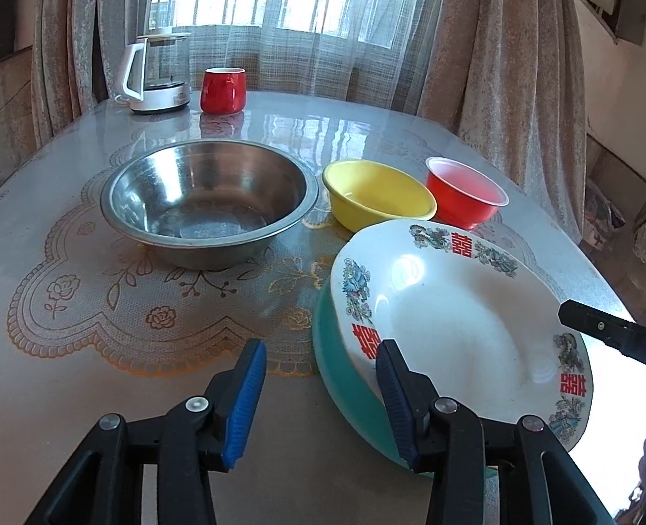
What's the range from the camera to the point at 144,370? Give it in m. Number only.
0.151
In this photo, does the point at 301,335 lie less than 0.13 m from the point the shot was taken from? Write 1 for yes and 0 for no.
0
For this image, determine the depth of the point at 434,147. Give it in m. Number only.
0.588
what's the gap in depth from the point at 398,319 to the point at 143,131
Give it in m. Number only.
0.221
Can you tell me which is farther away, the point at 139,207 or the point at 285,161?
point at 285,161
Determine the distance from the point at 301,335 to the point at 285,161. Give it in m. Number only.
0.162
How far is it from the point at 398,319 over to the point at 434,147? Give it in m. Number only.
0.522
